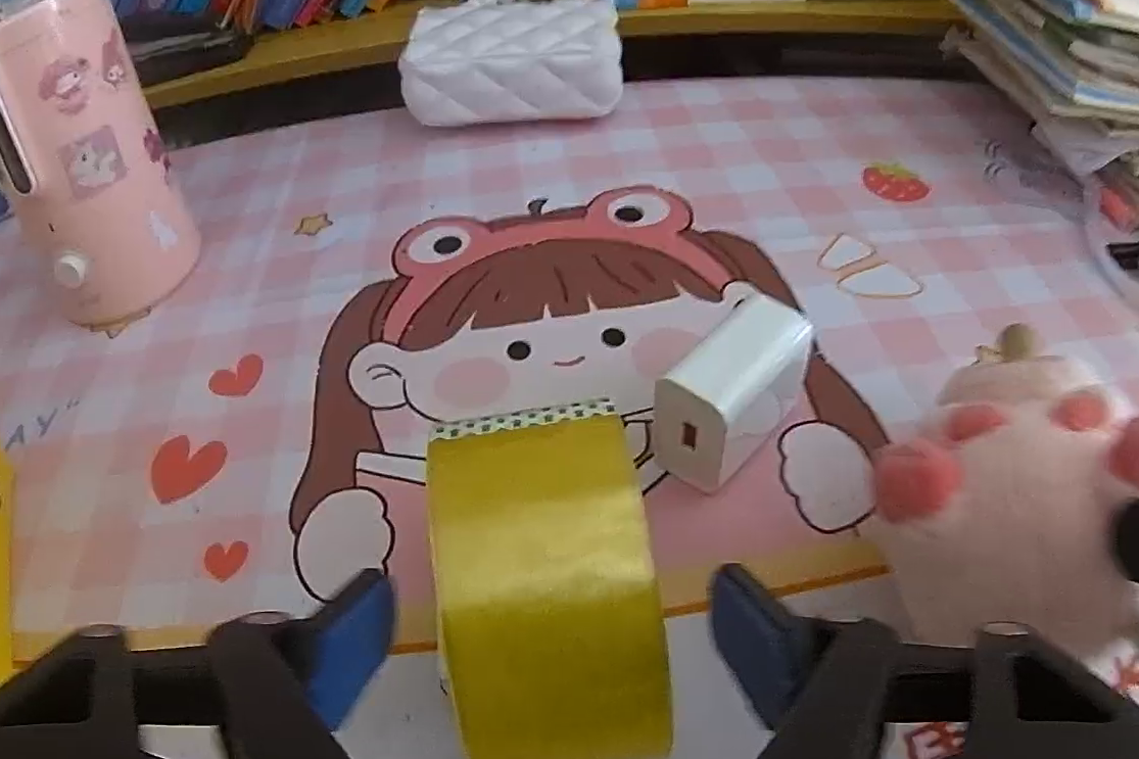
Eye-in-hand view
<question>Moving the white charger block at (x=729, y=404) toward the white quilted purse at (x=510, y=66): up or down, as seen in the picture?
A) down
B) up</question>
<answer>B)</answer>
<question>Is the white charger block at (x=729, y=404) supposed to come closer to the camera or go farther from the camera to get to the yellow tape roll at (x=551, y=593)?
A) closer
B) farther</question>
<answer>A)</answer>
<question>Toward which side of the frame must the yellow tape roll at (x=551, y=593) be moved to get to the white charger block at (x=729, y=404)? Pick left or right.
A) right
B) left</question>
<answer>A)</answer>
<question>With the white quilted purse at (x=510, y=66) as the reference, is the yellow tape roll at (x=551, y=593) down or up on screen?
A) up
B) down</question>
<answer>B)</answer>
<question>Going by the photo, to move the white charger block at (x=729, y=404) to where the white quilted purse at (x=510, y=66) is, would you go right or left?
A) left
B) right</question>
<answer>A)</answer>
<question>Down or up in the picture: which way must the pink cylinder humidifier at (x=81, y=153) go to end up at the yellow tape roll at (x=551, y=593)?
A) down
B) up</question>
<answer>A)</answer>
